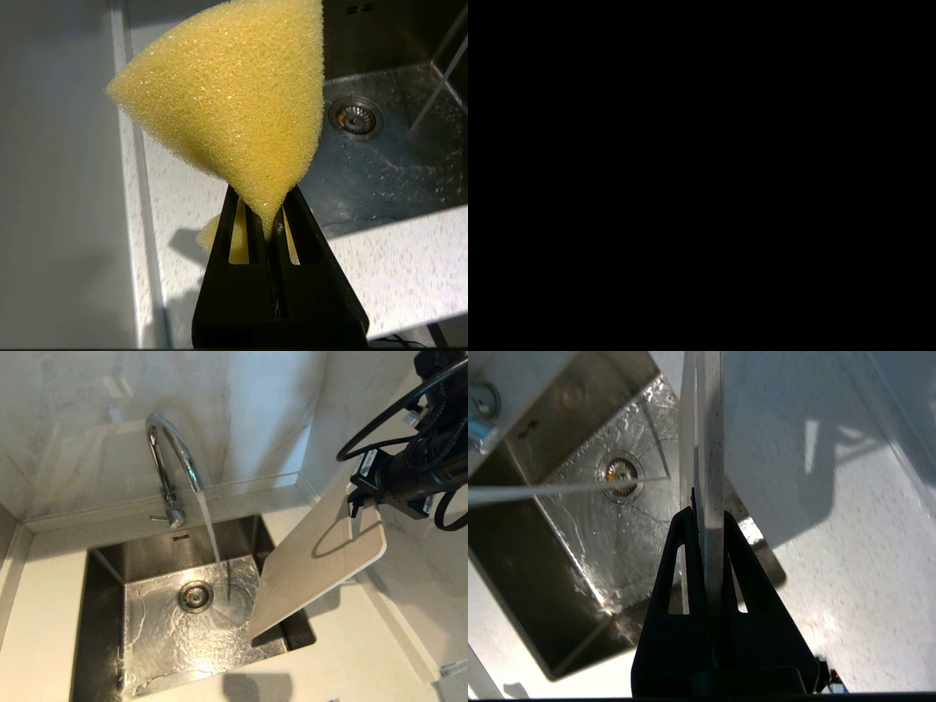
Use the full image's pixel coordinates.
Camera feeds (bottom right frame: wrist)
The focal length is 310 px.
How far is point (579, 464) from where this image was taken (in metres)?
0.703

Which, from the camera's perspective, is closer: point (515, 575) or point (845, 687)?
point (845, 687)

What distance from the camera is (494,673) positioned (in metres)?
0.621

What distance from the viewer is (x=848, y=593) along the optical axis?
0.391 metres

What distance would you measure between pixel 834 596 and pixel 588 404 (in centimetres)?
51.2

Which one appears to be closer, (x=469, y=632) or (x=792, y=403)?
(x=792, y=403)

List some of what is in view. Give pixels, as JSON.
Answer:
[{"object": "board", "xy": [709, 438]}]

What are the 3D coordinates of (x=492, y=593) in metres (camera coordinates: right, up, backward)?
(-0.425, -0.135, -0.593)

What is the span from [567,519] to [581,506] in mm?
68

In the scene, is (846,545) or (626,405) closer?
(846,545)

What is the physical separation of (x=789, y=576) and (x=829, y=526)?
0.079 metres

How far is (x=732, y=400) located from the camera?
1.375ft

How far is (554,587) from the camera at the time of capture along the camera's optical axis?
2.467ft

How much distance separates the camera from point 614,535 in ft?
2.403

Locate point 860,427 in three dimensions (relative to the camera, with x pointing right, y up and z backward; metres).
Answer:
(0.180, 0.113, -0.372)

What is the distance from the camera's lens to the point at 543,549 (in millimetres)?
781

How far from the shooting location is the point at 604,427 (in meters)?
0.663

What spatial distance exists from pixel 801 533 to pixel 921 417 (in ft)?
0.571
